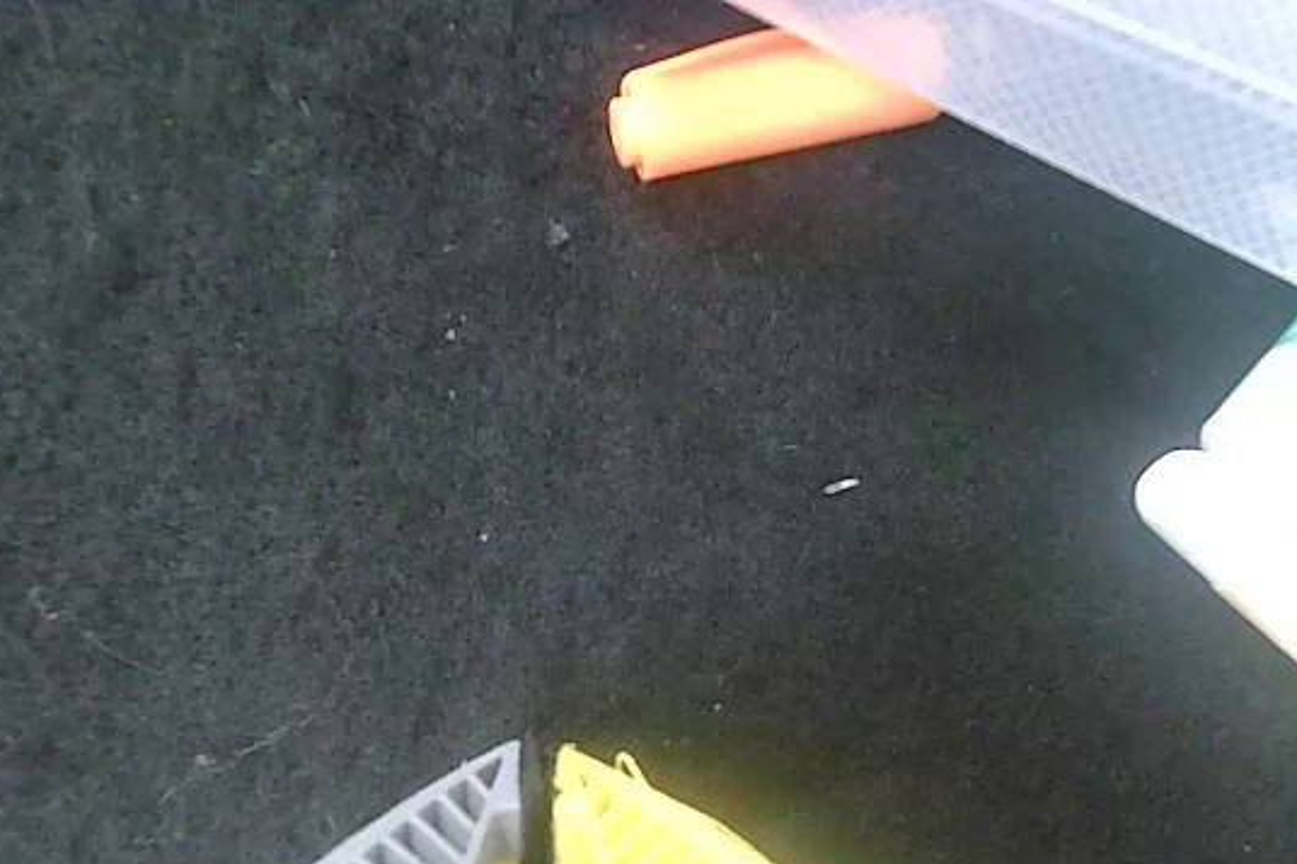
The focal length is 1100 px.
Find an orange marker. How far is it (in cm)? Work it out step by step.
Pixel: (763, 105)
Edge pixels: (609, 126), (867, 72)
Size in pixels = sqrt((867 - 609)^2 + (126 - 72)^2) = 264 px
True size ≈ 3.4 cm
Depth = focal length * true size / size in pixels = 1100 * 3.4 / 264 = 14.2 cm
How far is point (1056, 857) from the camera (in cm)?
14.0
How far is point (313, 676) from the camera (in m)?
0.140
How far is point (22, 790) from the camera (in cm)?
13.8
